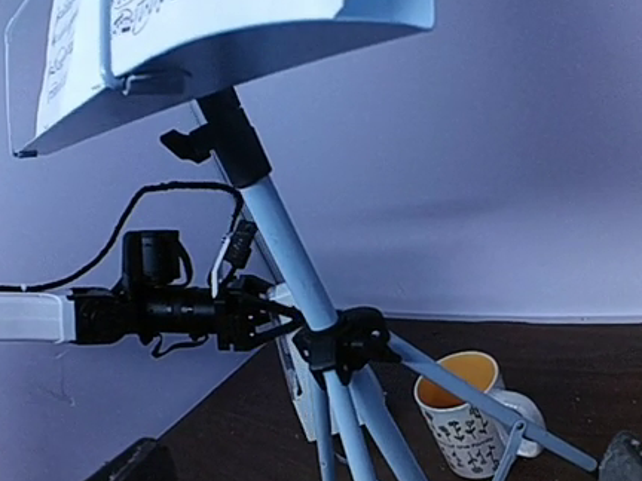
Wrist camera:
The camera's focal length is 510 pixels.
If the gripper slid straight sideways into the mug at pixel [470, 440], which side of the mug at pixel [470, 440], as the camera sees it, would take the hit, left or right? Answer: Left
Suppose the image is cut in two down the middle and only the right piece is saved. Is the mug at pixel [470, 440] in the saved piece? Answer: Yes
